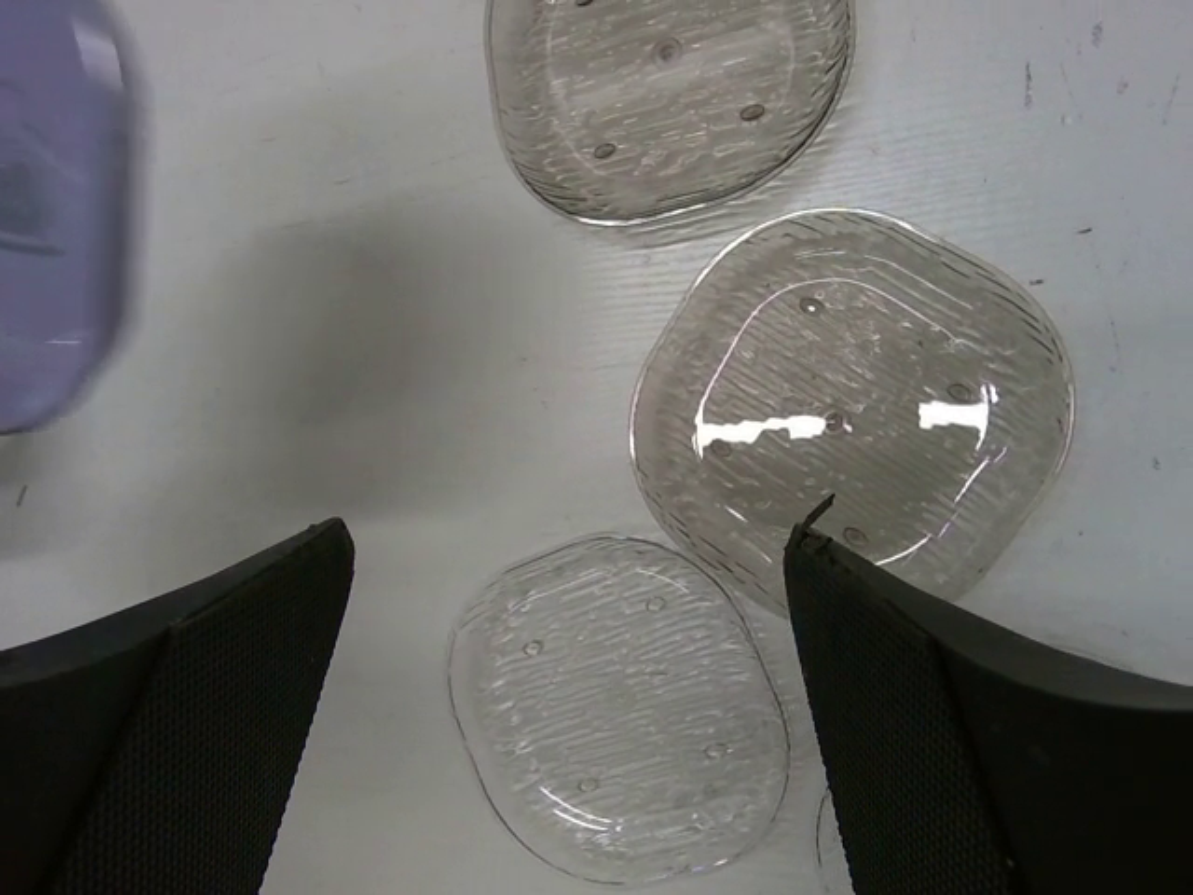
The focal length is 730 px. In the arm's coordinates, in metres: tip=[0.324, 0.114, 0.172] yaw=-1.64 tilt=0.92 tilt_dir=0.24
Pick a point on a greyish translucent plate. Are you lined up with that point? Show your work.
Greyish translucent plate: at (847, 355)
Spot straight below the gripper: (723, 490)
Offset right in the picture ≈ 0.046 m
Offset up in the picture ≈ 0.053 m
Picture right, in the arm's axes = (cos(yaw), sin(yaw)) = (cos(-1.64), sin(-1.64)) = (-0.069, -0.998)
Picture up, in the arm's axes = (-sin(yaw), cos(yaw)) = (0.998, -0.069)
Move = offset right × picture right + offset up × picture up = 0.046 × (-0.069, -0.998) + 0.053 × (0.998, -0.069) = (0.050, -0.050) m
New position = tip + move = (0.324, 0.114) + (0.050, -0.050) = (0.374, 0.064) m
Distance to move = √(0.050² + (-0.050)²) = 0.071 m
Lined up (within 0.02 m)? 0.071 ≥ 0.02, so no
